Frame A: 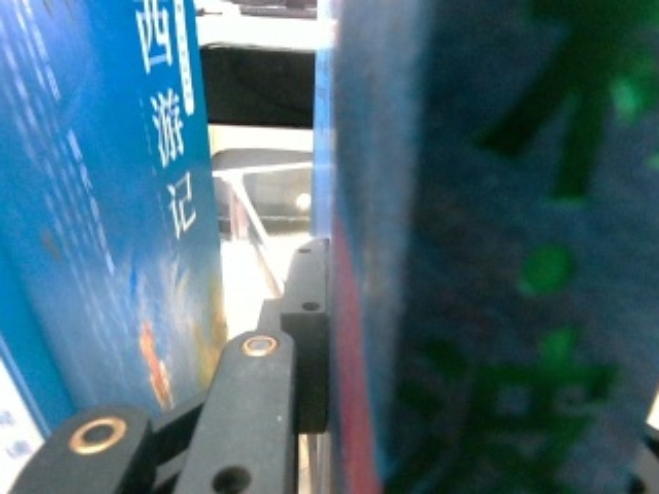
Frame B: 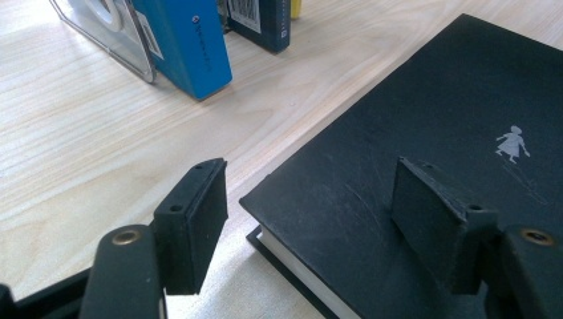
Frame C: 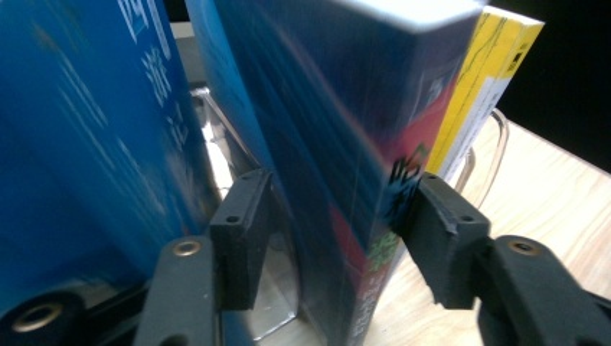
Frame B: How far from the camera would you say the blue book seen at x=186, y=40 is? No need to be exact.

~154 millimetres.

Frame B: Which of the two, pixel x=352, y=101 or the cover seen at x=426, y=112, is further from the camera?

Pixel x=352, y=101.

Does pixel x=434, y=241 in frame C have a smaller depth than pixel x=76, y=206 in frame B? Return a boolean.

True

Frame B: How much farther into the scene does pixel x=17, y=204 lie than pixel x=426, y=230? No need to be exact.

~66 millimetres.

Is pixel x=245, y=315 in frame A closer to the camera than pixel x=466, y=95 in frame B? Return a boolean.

False

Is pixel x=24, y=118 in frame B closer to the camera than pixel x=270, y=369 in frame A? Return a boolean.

False

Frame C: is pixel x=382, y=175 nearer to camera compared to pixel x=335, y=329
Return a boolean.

True

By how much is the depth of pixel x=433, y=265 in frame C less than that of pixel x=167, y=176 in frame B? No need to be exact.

75 millimetres.

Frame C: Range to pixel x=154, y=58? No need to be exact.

~147 millimetres.

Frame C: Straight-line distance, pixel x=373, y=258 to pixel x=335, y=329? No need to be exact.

~110 millimetres.

